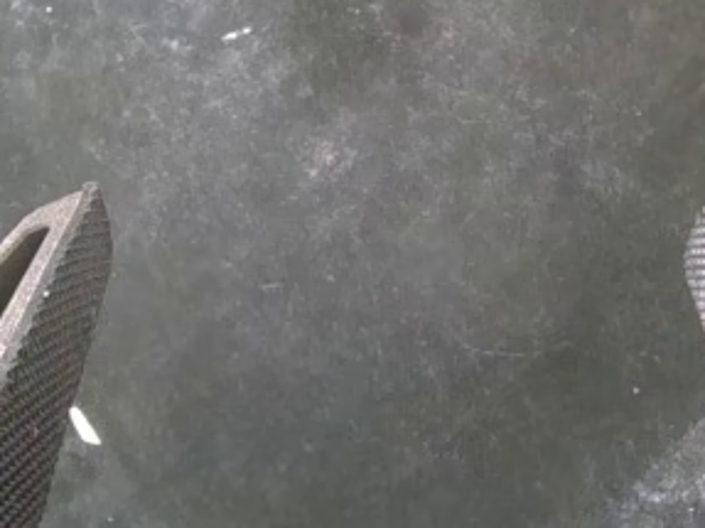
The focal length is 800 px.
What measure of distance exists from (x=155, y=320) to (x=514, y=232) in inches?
4.83

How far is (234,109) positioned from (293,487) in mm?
133

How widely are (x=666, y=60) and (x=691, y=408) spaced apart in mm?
105

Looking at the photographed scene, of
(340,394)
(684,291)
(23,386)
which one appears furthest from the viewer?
(340,394)

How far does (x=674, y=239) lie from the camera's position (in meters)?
0.227

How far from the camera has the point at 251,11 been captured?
11.64 inches

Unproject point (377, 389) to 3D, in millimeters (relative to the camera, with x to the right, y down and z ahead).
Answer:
(7, 38, 241)

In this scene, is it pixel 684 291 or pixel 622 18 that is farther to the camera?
pixel 622 18

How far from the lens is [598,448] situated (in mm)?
217

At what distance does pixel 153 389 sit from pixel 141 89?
115 mm

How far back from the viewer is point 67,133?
1.002ft

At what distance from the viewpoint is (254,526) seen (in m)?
0.240

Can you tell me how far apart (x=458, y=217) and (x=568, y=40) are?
6.7 cm

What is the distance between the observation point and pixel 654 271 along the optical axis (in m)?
0.226

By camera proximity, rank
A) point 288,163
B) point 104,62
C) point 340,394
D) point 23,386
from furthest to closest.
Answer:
point 104,62 > point 288,163 > point 340,394 > point 23,386

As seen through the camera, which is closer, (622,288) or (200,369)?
(622,288)

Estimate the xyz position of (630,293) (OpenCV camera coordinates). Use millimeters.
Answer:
(78, 8, 226)

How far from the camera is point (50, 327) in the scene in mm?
108

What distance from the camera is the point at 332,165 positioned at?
0.267 meters

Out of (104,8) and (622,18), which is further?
(104,8)

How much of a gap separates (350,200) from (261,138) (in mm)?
42

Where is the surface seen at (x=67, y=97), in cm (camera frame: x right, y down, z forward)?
(-11.2, -6.6, 31.1)

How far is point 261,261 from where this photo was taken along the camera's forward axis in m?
0.265
